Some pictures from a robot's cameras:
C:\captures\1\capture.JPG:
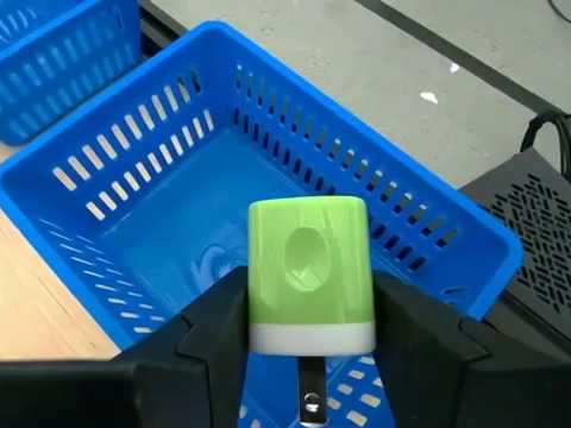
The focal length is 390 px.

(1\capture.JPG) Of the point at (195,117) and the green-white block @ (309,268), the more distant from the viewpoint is the point at (195,117).
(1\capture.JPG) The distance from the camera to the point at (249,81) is 166 millimeters.
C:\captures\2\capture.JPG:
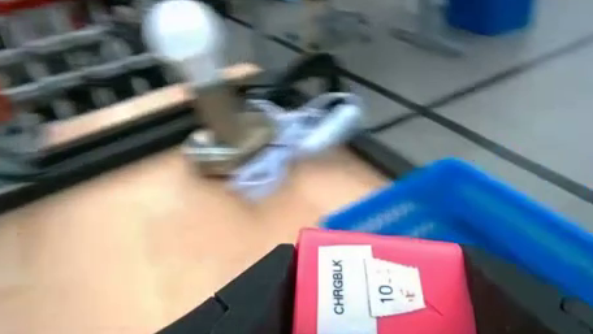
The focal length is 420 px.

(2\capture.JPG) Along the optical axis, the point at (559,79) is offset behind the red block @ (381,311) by 2032 millimeters.
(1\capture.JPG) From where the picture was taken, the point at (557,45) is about 1429 millimeters away.
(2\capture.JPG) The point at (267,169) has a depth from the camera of 404 millimeters.
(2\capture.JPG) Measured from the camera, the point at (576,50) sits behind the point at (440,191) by 2062 millimeters.
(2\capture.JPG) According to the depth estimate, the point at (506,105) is 2005 millimeters from the camera.
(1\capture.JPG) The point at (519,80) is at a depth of 1360 millimeters.
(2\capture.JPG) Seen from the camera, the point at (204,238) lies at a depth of 363 millimeters.
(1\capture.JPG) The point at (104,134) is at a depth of 148 millimeters.
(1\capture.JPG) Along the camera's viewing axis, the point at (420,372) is 72 millimeters out.
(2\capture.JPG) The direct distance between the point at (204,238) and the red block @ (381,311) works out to 299 millimeters.
